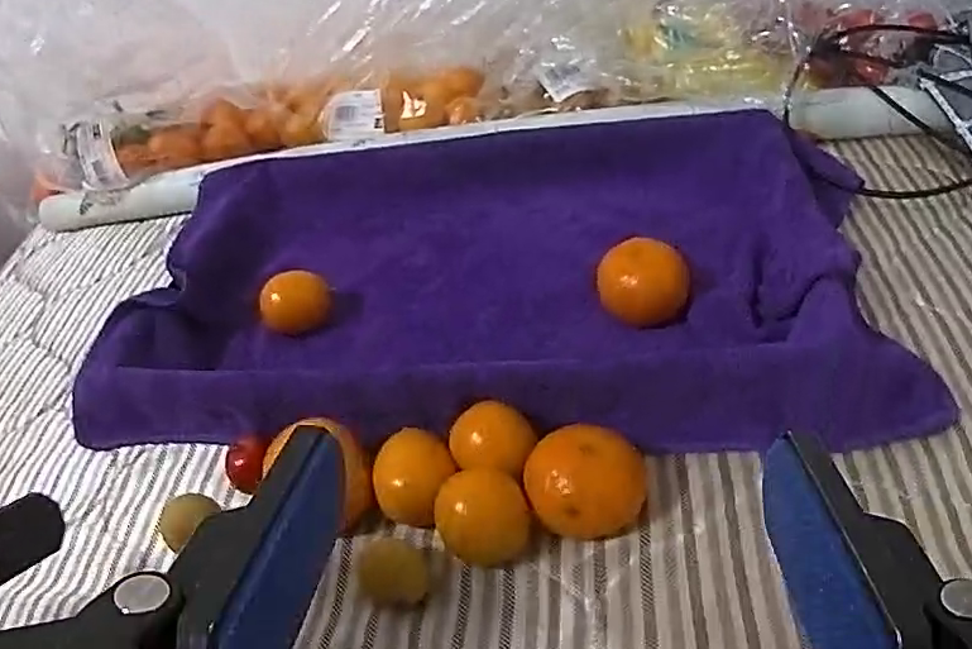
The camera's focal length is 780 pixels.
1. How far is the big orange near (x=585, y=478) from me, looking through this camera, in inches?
Around 9.9 in
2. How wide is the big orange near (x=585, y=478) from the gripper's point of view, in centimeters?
Around 4.2 cm
